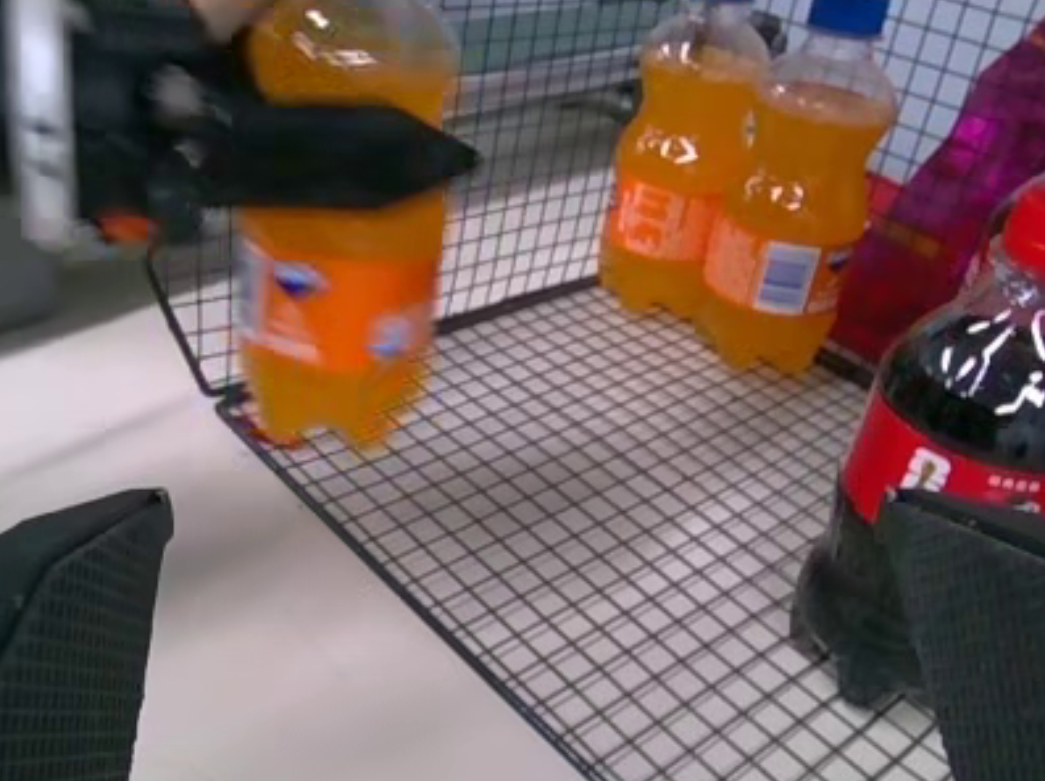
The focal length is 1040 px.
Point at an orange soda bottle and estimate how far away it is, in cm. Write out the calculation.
Location: (790, 222)
Opposite edges: (750, 159), (868, 198)
Size in the image = √((868 − 750)² + (198 − 159)²) = 124 px
Physical size ≈ 5.0 cm
Depth = focal length × physical size ÷ size in the image = 1040 × 5.0 ÷ 124 = 41.9 cm
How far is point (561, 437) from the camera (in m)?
0.41
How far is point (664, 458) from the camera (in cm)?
40.9
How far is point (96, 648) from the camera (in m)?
0.08
